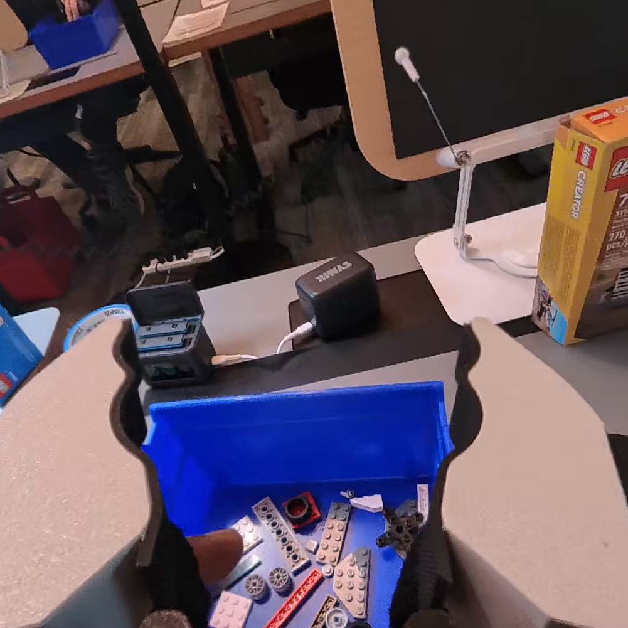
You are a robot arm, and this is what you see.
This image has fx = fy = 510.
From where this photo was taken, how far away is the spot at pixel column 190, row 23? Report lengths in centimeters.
159.5 centimeters
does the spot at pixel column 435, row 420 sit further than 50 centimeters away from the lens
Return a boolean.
false
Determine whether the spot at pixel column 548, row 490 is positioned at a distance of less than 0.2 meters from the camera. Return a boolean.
true
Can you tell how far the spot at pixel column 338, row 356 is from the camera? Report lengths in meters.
0.508 meters
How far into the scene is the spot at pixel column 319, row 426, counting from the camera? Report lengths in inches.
14.3 inches
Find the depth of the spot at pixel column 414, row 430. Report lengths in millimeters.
354 millimeters
